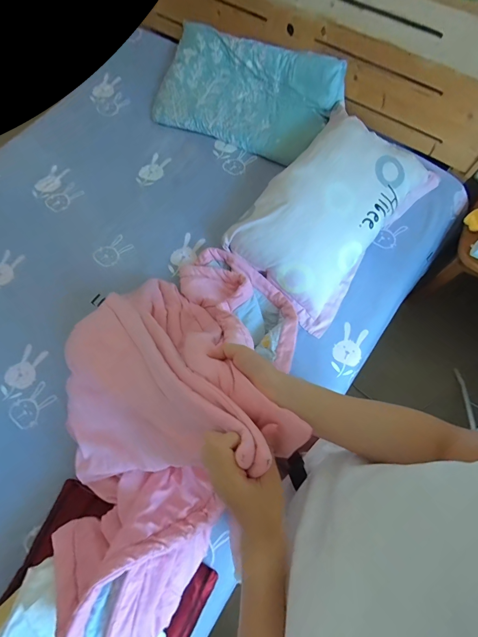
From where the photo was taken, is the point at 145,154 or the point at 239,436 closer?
the point at 239,436

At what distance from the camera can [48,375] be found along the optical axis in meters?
0.921

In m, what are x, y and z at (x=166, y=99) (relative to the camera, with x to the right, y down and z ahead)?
(-0.266, -0.798, 1.172)

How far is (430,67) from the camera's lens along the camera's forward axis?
89.6 cm

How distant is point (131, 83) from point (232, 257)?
2.766ft

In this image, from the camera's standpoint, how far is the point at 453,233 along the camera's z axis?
1.071m

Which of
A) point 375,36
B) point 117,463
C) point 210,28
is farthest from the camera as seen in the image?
point 210,28

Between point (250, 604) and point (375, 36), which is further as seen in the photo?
point (375, 36)

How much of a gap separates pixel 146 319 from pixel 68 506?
0.518 m

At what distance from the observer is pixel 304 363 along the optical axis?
92.3 centimetres

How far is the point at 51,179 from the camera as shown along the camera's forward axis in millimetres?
1132

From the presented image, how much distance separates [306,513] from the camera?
326 millimetres

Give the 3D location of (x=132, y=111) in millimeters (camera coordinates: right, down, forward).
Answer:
(-406, -792, 1228)

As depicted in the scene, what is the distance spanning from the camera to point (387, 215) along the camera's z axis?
959 millimetres

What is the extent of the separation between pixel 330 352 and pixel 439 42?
0.873 m

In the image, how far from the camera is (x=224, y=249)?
999 mm

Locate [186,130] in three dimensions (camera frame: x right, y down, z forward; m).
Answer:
(-0.191, -0.690, 1.178)

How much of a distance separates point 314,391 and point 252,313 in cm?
55.3

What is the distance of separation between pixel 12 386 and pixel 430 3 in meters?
1.485

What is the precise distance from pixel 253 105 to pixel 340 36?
0.326 meters

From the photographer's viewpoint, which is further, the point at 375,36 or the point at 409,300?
the point at 409,300

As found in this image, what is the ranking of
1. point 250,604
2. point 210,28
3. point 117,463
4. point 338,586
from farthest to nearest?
point 210,28, point 117,463, point 250,604, point 338,586

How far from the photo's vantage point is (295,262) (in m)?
0.933
